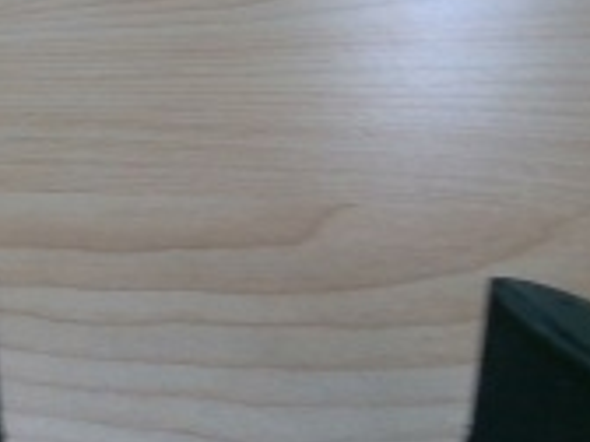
Compare the depth of the spot at (50, 5) and the spot at (574, 89); which is closer to the camera?
the spot at (574, 89)
What's the camera depth reading for the spot at (201, 208) in centimetres?
19.4cm
Depth to the spot at (412, 317), please. (in centimetres)
17.3cm
